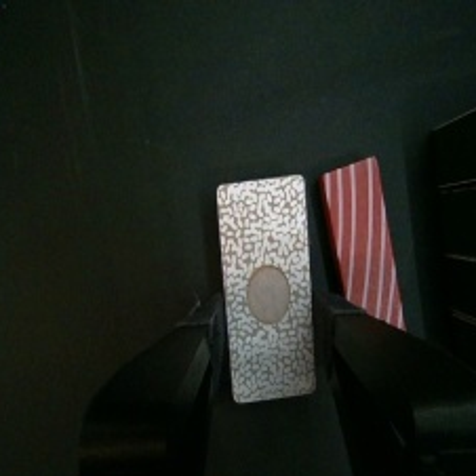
Before I do anything, I need to know how wide the rice is. Give it in meters. Roughly is fine.
Answer:
0.03 m
Measure the straight-line distance from the salmon at (x=375, y=245) to the rice at (x=270, y=287).
A) 0.02 m
B) 0.05 m
Answer:
B
